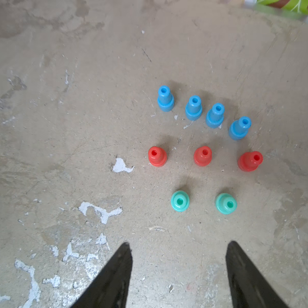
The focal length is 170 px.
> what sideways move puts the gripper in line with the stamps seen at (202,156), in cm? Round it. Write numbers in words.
Three centimetres to the right.
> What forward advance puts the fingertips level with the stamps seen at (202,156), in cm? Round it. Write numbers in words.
Fourteen centimetres.
